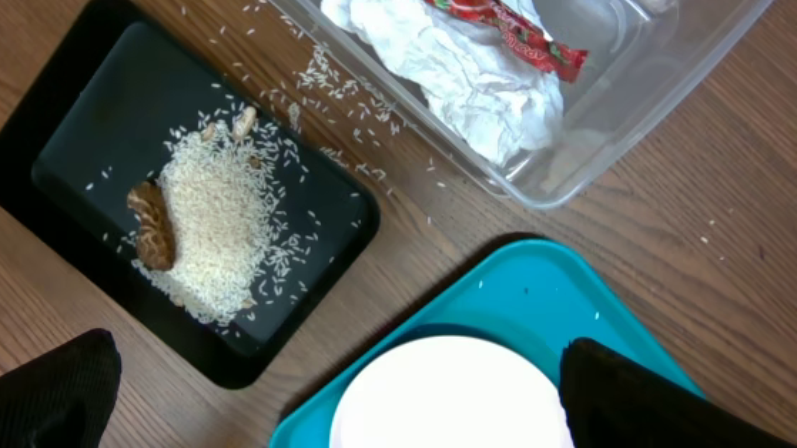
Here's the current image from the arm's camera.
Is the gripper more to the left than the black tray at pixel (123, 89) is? No.
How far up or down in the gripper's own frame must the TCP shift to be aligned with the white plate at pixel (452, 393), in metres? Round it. 0.23 m down.
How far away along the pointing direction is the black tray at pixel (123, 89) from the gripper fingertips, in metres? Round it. 0.30 m.
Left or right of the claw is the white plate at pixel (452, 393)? Right.
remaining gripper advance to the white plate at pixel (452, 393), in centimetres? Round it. 19 cm.
